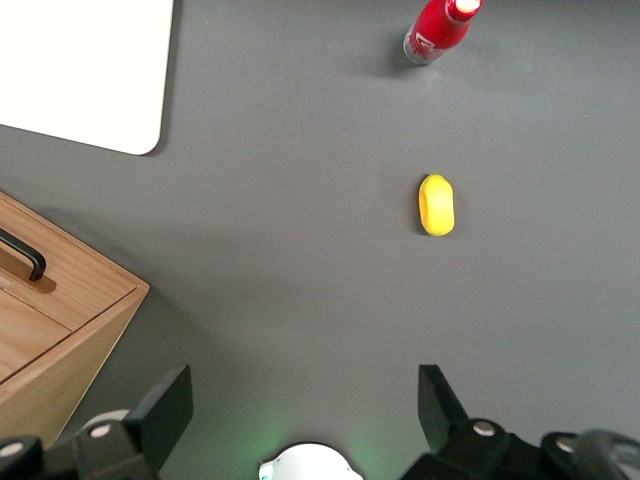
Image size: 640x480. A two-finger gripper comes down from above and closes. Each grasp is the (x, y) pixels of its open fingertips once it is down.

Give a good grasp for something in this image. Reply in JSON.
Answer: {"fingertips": [[412, 206], [455, 202]]}

